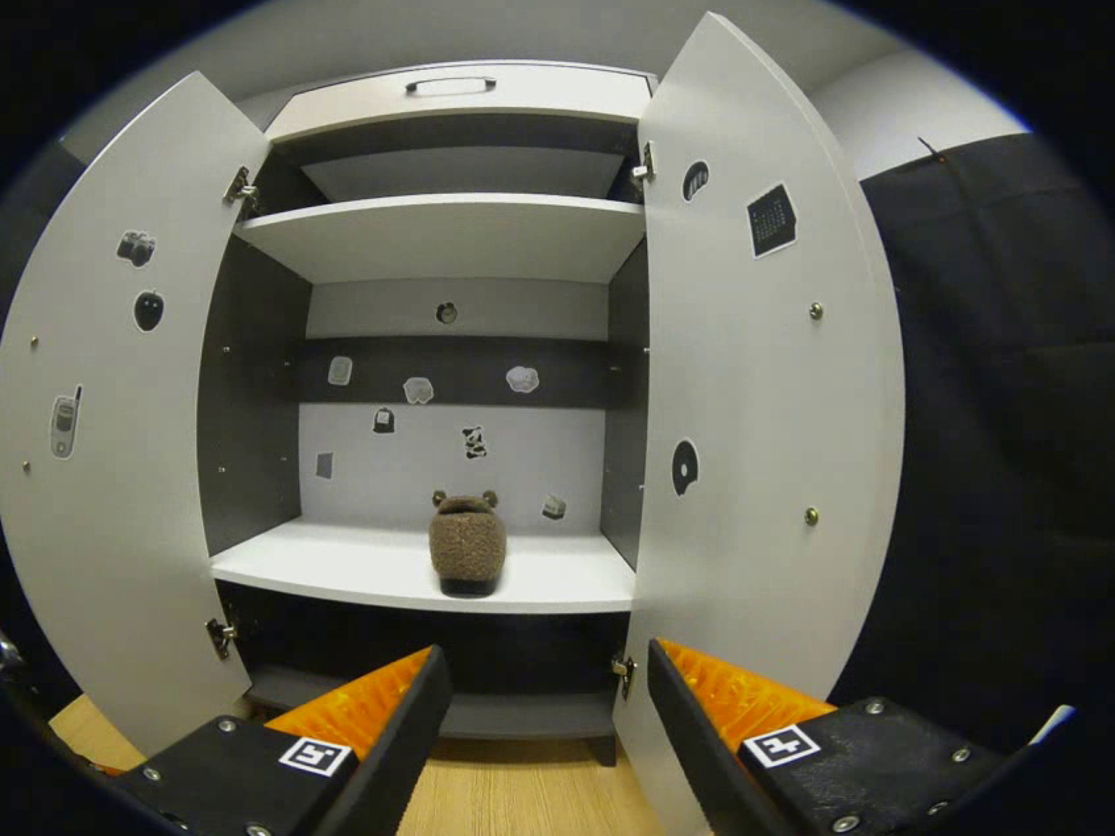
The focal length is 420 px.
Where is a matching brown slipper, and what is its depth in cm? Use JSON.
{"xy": [467, 546], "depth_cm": 38.8}
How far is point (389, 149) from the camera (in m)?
0.45
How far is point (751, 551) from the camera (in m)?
0.21
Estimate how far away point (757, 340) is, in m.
0.21
